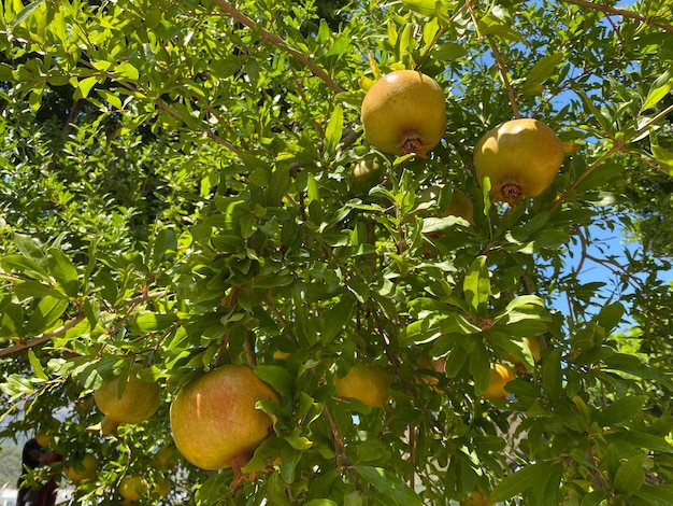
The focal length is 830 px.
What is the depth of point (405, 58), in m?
0.819
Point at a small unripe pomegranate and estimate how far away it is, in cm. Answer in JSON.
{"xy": [518, 158], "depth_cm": 74.9}
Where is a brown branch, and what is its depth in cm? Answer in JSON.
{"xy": [504, 75], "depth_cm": 77.7}
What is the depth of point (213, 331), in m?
0.647
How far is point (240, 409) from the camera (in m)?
0.623
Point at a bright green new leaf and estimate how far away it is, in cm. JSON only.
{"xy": [477, 286], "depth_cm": 63.1}
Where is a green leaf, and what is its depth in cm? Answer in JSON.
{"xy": [521, 481], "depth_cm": 66.4}
